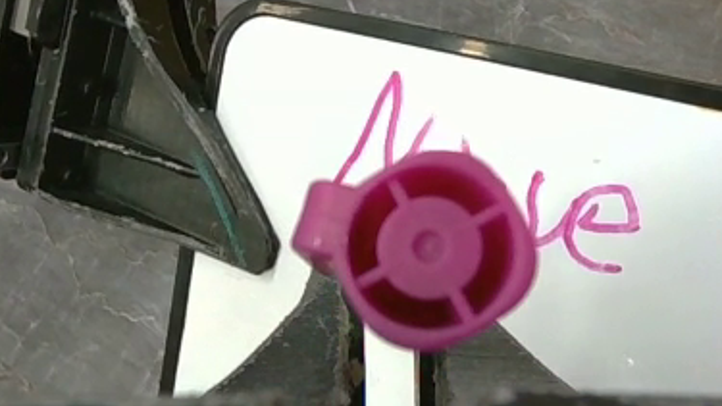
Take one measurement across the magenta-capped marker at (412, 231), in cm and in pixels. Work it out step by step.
Physical size ≈ 1.7 cm
Endpoints: (366, 182), (497, 320)
Apparent size = sqrt((497 - 366)^2 + (320 - 182)^2) = 190 px
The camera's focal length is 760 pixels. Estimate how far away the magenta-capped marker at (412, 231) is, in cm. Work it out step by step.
Depth = focal length * physical size / apparent size = 760 * 1.7 / 190 = 6.8 cm
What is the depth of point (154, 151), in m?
0.24
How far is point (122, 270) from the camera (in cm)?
37.7
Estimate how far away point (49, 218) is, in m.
0.41
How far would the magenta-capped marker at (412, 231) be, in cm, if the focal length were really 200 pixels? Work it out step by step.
Depth = focal length * physical size / apparent size = 200 * 1.7 / 190 = 1.8 cm
